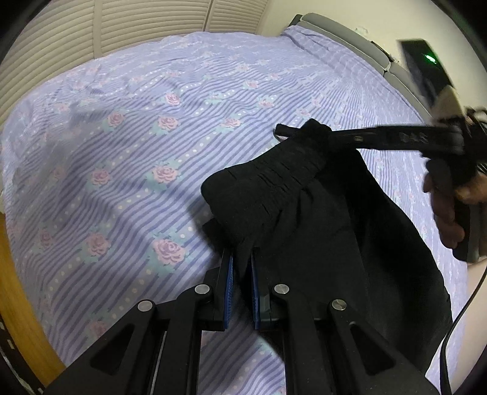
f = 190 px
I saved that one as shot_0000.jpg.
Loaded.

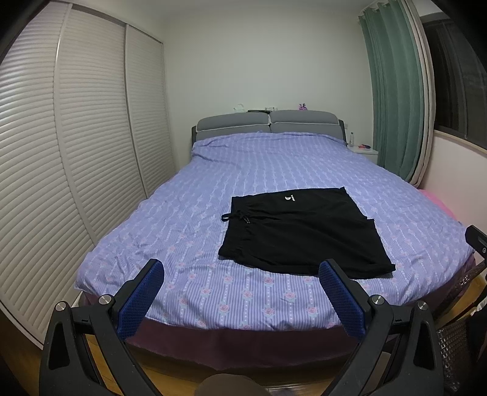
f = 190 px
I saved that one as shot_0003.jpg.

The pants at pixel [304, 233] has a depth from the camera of 55.4 centimetres.
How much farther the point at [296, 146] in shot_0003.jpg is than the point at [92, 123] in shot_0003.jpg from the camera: 63.7 centimetres.
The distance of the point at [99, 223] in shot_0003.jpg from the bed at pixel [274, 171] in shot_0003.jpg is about 132.0 centimetres.
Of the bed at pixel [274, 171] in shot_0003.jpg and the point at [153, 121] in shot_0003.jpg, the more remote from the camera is the point at [153, 121] in shot_0003.jpg.
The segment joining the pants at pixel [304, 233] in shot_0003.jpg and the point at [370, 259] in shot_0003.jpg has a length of 22.4 centimetres.
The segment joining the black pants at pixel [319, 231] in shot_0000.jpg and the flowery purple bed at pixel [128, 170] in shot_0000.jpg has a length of 16.7 centimetres.
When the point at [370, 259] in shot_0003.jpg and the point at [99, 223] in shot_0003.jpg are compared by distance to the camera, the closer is the point at [370, 259] in shot_0003.jpg.
